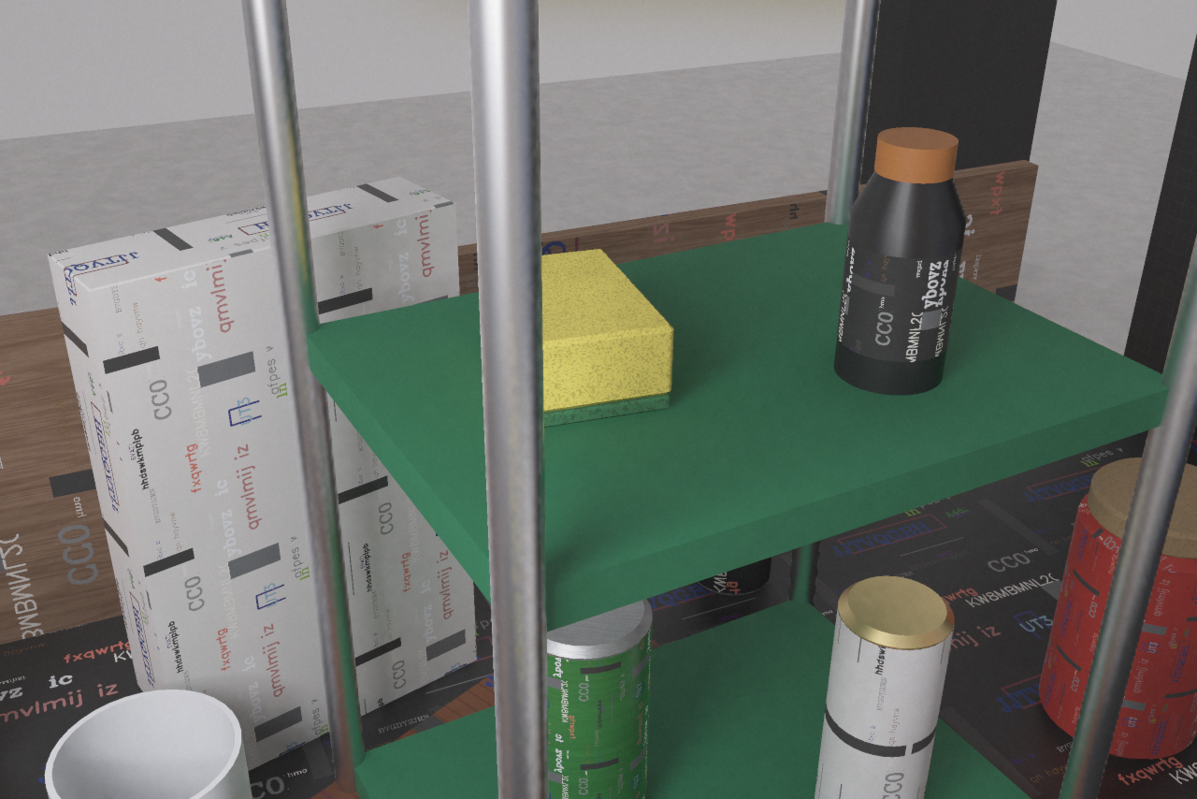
From where this photo was taken, how far away is the jar at [1165, 632]?
Answer:
25.9 inches.
At what distance from the camera does the bottle at [901, 266] appear?
Answer:
18.9 inches.
Of the two, point [318, 714] and the box at [231, 463], which is closest to the camera?
Answer:
The box at [231, 463].
Would you say the sponge at [600, 342] or point [1057, 327] is farther from the camera?
Answer:
Point [1057, 327].
Along the viewing direction, how far away is point [871, 779]?
Answer:
23.5 inches.
If I'm looking through this camera, how far away is point [410, 724]?
Answer:
28.6 inches.
From the camera's point of view, is point [479, 593] or point [937, 653] farther away?
Answer:
Point [479, 593].
At what distance from the camera does point [411, 608] appear?
Answer:
28.5 inches.
